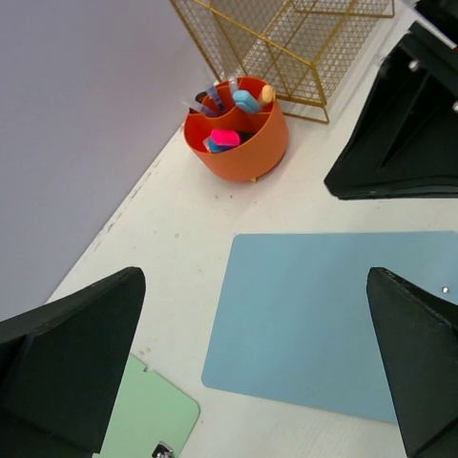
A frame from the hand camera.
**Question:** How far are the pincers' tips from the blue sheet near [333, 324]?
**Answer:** 0.329 meters

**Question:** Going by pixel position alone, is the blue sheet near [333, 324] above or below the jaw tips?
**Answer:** below

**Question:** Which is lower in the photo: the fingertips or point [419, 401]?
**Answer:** point [419, 401]

